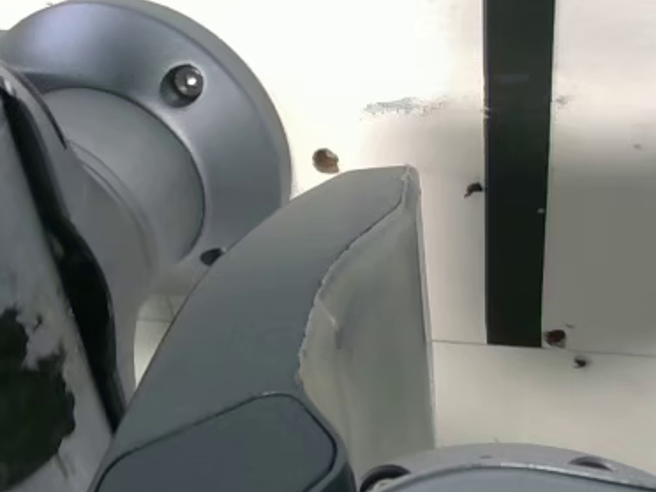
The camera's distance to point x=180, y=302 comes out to twenty-eight centimetres.
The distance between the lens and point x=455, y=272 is twenty-four centimetres.
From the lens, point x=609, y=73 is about nineteen centimetres away.
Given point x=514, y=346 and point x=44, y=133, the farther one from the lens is point x=514, y=346.
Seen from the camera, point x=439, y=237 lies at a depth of twenty-three centimetres.
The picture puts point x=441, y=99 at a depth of twenty-one centimetres.
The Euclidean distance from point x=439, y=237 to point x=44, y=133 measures thirteen centimetres.
